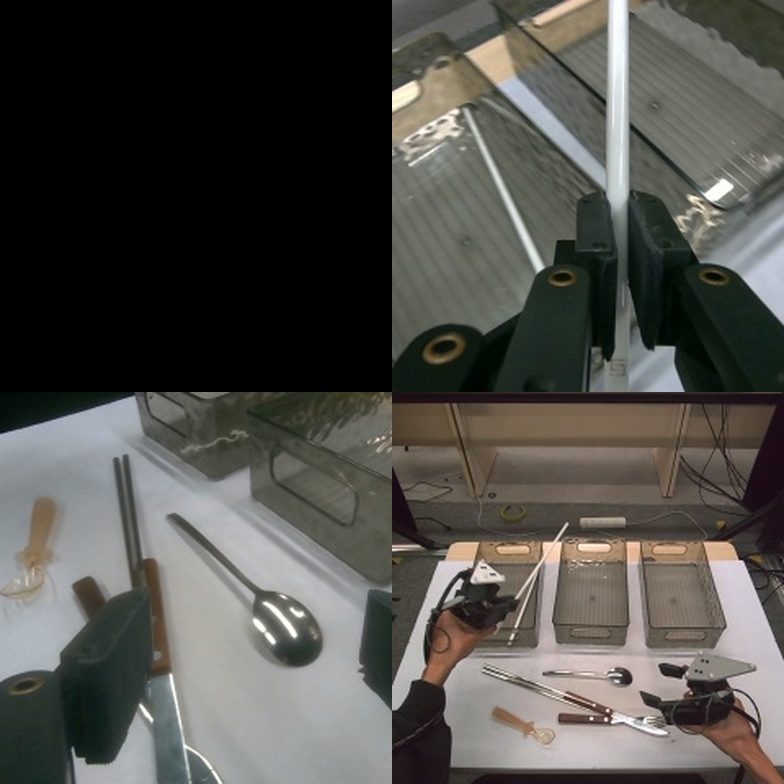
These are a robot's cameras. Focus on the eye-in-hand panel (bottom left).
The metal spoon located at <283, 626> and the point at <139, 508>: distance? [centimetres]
18.3 centimetres.
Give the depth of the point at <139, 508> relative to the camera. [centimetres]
32.8 centimetres.
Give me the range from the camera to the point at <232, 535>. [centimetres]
28.9 centimetres.
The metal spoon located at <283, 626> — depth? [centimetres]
21.1 centimetres.
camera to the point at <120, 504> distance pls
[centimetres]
33.4 centimetres.
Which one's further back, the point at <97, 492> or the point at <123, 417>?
The point at <123, 417>.
